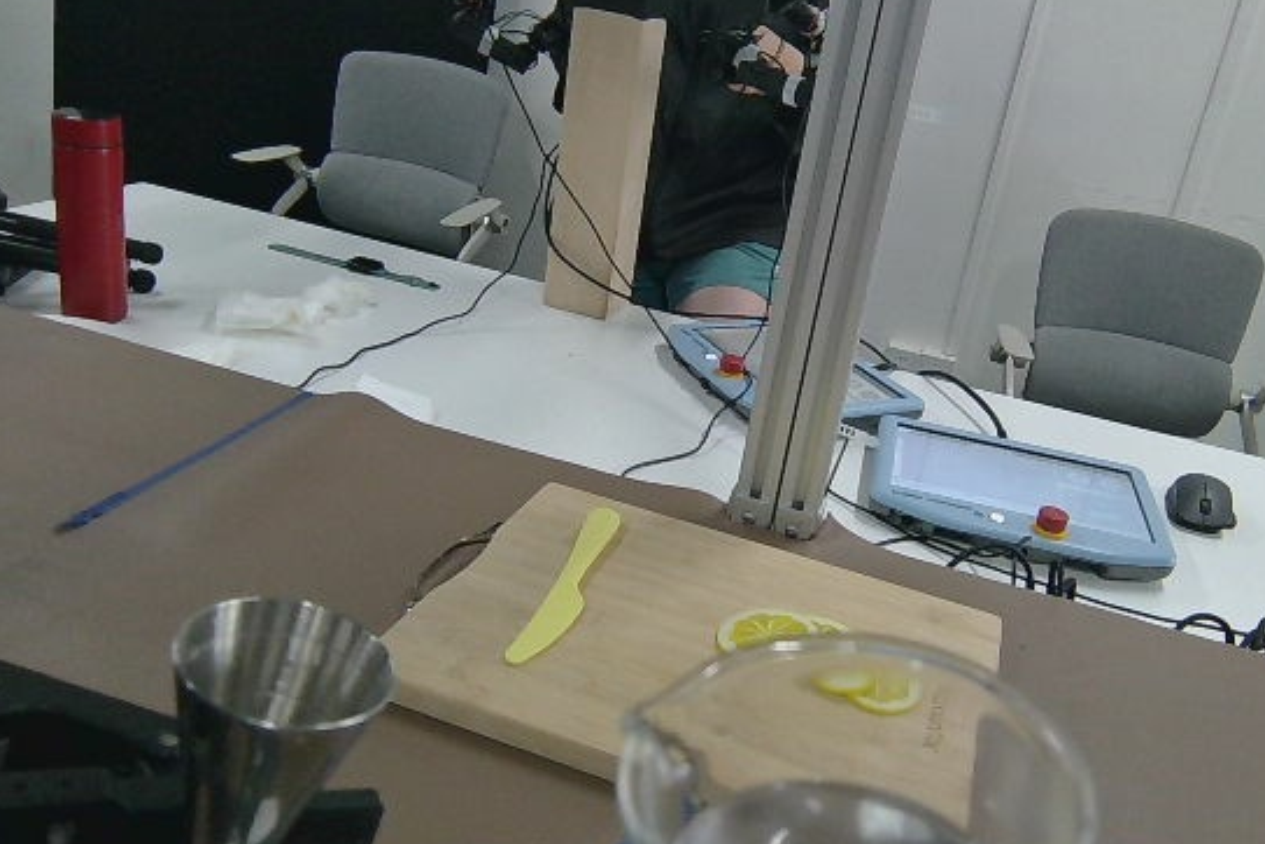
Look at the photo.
Would you say the jigger seen at <283, 681> is wider than 0.8 in?
Answer: yep
